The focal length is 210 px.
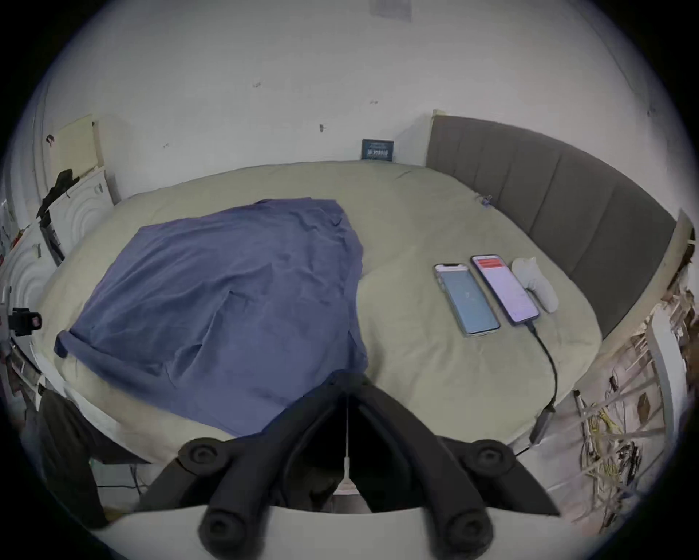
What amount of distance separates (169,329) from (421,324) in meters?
0.360

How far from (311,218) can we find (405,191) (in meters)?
0.338

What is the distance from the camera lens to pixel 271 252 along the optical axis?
341mm

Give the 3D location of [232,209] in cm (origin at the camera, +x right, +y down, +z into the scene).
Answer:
(-29.8, -18.0, 45.3)

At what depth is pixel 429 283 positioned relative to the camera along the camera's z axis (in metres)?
0.318

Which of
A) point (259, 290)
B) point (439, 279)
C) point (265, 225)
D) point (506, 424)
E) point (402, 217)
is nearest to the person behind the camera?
point (506, 424)

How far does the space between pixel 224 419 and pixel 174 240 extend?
16.75 inches

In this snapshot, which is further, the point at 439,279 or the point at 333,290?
the point at 439,279

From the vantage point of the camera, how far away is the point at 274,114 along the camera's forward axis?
2.603 feet

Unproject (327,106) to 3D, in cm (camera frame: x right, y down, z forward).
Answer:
(-11.2, -88.5, 80.7)

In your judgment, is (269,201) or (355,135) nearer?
(269,201)

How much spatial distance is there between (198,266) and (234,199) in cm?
33.8

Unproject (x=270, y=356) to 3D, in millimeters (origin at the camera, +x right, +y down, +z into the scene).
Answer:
(-90, 86, 213)

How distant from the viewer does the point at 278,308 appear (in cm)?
25.8

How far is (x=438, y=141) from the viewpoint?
80.7 centimetres

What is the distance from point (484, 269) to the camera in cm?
33.9

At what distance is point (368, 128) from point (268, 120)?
0.532m

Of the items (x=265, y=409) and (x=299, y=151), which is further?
(x=299, y=151)

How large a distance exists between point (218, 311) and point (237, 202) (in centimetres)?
42.2

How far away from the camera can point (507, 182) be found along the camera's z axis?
450mm

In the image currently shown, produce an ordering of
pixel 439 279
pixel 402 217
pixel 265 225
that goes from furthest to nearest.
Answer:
pixel 402 217, pixel 265 225, pixel 439 279

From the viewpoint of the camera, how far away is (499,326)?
0.839 feet

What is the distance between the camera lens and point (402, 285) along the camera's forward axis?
0.313 metres
